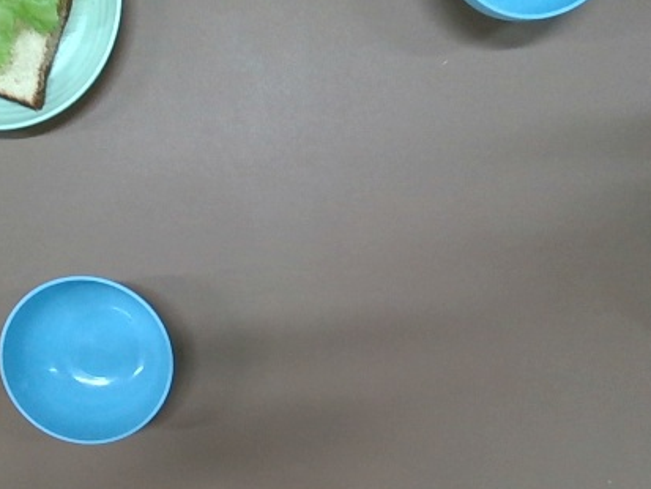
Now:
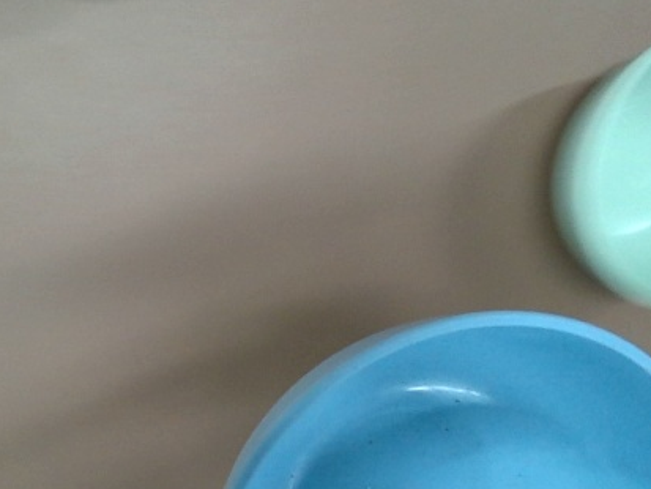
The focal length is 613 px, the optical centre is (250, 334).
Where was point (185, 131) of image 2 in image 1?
[491, 129]
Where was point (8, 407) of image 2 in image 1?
[319, 268]
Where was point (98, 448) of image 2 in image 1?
[362, 314]
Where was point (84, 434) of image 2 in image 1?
[357, 301]
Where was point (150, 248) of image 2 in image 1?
[444, 194]
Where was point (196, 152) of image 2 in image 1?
[492, 143]
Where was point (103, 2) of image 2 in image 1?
[472, 42]
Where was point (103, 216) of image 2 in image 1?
[424, 165]
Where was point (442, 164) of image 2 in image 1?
[638, 196]
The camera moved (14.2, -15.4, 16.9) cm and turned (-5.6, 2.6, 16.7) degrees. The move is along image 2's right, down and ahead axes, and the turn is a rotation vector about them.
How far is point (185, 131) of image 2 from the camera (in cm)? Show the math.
In image 1: (491, 129)
Lens distortion: small
With the camera's turn undone = (491, 129) rotated by (5.6, -2.6, -16.7) degrees = (390, 5)
Shift in x = 390 − 185 = 205 px
Pixels from centre = 390 − 250 = 140 px
Depth = (focal length × move right − pixels from centre × move ahead) / shift = (613 × 14.2 − 140 × 16.9) / 205 = (8704.6 − 2366) / 205 = 6338.6 / 205 = 30.9 cm
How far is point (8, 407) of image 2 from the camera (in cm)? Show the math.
In image 1: (319, 268)
Lens distortion: small
With the camera's turn undone = (319, 268) rotated by (5.6, -2.6, -16.7) degrees = (261, 194)
Shift in x = 261 − 8 = 253 px
Pixels from centre = 261 − 250 = 11 px
Depth = (focal length × move right − pixels from centre × move ahead) / shift = (613 × 14.2 − 11 × 16.9) / 253 = (8704.6 − 185.9) / 253 = 8518.7 / 253 = 33.7 cm
